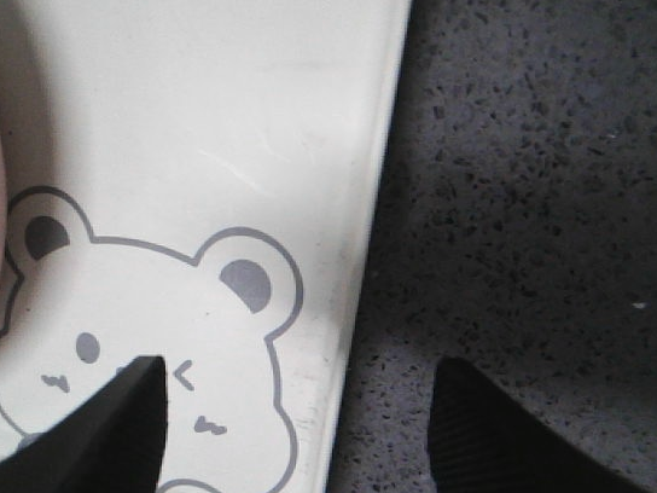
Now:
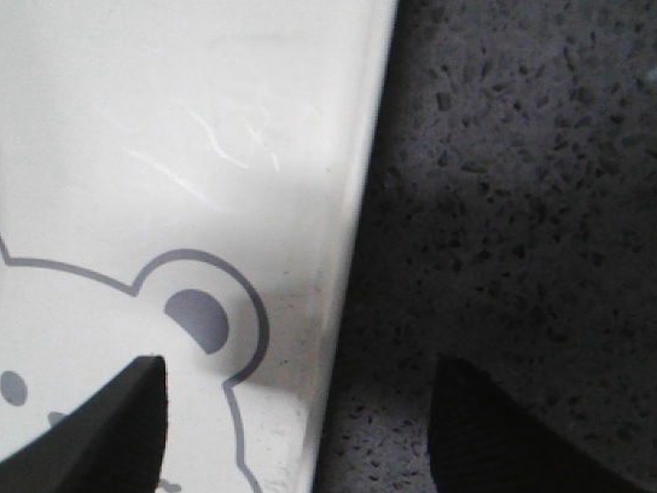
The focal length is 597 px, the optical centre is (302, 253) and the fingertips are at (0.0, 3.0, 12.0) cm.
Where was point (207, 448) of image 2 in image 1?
[249, 394]
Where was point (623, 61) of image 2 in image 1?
[568, 82]
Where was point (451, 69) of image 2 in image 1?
[444, 88]
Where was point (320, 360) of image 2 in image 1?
[345, 317]
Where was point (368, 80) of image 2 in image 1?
[384, 94]
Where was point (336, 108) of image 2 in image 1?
[359, 117]
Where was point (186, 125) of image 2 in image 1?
[243, 129]
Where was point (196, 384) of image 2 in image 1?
[242, 339]
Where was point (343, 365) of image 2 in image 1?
[362, 321]
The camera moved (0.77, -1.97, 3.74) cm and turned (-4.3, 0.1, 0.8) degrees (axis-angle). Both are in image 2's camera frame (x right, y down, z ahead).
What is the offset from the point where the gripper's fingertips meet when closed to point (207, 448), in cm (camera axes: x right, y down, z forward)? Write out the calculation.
In image 1: (249, 394)
Lens distortion: small
With the camera's turn undone = (249, 394) rotated by (4.3, -0.1, -0.8) degrees = (250, 348)
Disparity in y = 348 - 448 = -100 px
Pixels from centre = 348 - 253 = 95 px
Depth = (focal length · move down - pixels from centre · move ahead) / disparity = (597 · (-1.97) - 95 · 3.74) / (-100) = (-1176.09 - 355.3) / (-100) = -1531.39 / (-100) = 15.3 cm
Right of the camera = (x - centre x) · depth / focal length = (207 - 302) · 15.3 / 597 = -2.4 cm
Down from the camera = (y - centre y) · depth / focal length = (448 - 253) · 15.3 / 597 = 5.0 cm
From the fingertips = (right, down, depth) - fingertips = (-2.4, 5.0, 15.3) - (0.0, 3.0, 12.0) = (-2.4, 2.0, 3.3) cm
Would closing now pinch that exact spot? no
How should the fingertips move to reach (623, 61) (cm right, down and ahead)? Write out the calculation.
In image 1: (568, 82)
Lens distortion: small
With the camera's turn undone = (568, 82) rotated by (4.3, -0.1, -0.8) degrees = (571, 29)
Disparity in x = 571 - 623 = -52 px
Pixels from centre = 571 - 302 = 269 px
Depth = (focal length · move right - pixels from centre · move ahead) / disparity = (597 · 0.77 - 269 · 3.74) / (-52) = (459.69 - 1006.06) / (-52) = -546.37 / (-52) = 10.5 cm
Right of the camera = (x - centre x) · depth / focal length = (623 - 302) · 10.5 / 597 = 5.6 cm
Down from the camera = (y - centre y) · depth / focal length = (61 - 253) · 10.5 / 597 = -3.4 cm
From the fingertips = (right, down, depth) - fingertips = (5.6, -3.4, 10.5) - (0.0, 3.0, 12.0) = (5.6, -6.4, -1.5) cm
Would closing now pinch that exact spot? no
